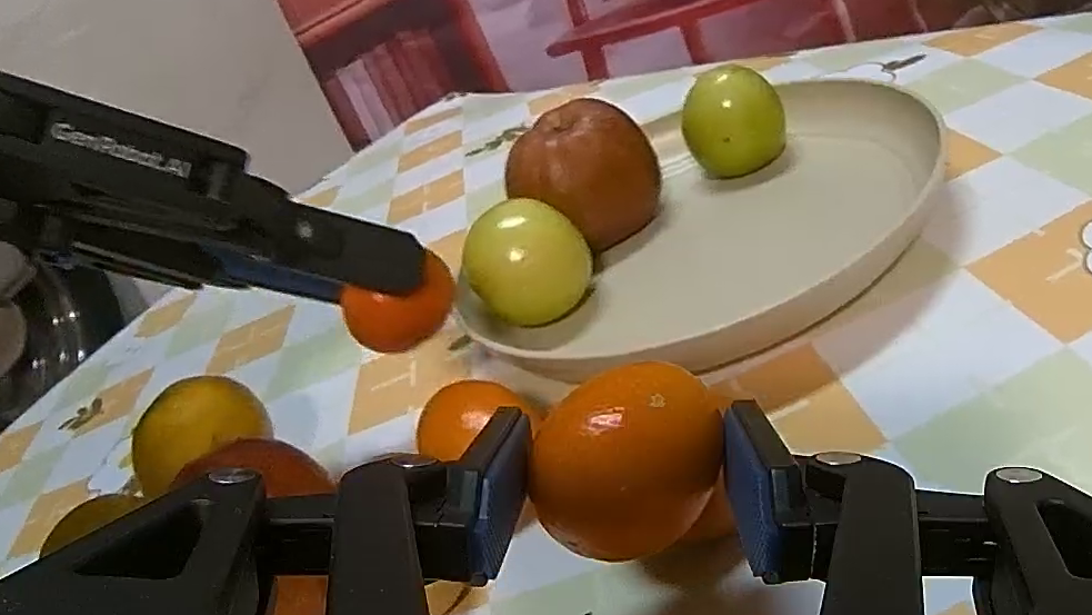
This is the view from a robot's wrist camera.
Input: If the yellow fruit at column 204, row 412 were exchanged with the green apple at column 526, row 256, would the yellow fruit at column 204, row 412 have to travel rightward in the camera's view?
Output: yes
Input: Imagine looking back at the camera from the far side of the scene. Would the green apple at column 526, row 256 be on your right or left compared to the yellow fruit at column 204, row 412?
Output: left
